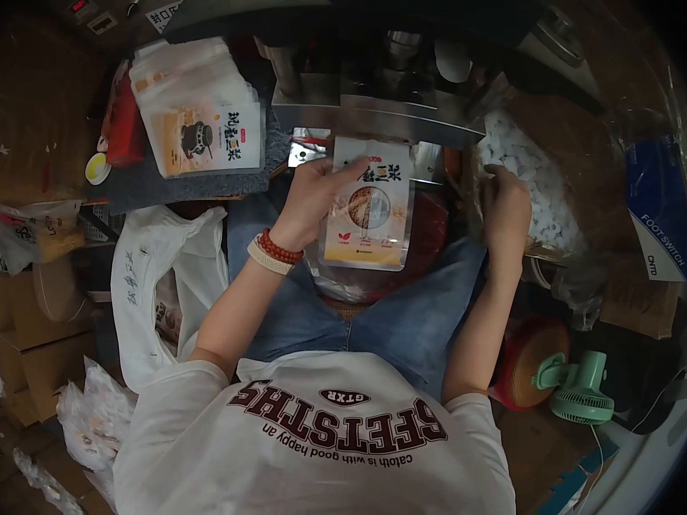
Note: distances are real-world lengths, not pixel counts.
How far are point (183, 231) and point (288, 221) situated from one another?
0.260 meters

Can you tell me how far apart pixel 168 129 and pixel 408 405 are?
485mm

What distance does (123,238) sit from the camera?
369 mm

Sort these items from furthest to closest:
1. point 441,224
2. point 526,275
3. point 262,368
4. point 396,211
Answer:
point 526,275, point 441,224, point 262,368, point 396,211

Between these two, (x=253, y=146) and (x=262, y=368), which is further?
(x=262, y=368)

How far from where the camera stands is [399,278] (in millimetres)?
544

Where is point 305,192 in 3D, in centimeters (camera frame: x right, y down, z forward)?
(-4.0, -7.0, 27.6)

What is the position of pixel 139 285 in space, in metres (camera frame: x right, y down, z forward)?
(-0.375, 0.049, 0.381)

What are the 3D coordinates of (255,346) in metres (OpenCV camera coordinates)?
(-0.156, 0.158, 0.435)

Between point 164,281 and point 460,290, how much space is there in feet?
2.128

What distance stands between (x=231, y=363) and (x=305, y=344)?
161 millimetres

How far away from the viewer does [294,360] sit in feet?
1.265

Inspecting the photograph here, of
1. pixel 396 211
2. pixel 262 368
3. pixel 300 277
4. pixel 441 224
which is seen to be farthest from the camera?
pixel 441 224

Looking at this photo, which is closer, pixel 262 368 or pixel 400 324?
pixel 262 368

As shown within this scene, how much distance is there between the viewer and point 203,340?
0.986 feet

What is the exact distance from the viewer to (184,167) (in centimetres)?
32.4

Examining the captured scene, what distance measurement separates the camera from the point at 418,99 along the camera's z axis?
18.3 cm

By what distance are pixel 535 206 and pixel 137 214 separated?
2.191 feet

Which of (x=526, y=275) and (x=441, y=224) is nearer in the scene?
(x=441, y=224)

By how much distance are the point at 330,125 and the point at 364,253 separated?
163 mm

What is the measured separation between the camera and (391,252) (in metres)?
0.323

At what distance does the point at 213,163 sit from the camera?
328mm

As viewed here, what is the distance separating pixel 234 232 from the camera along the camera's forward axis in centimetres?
43.5
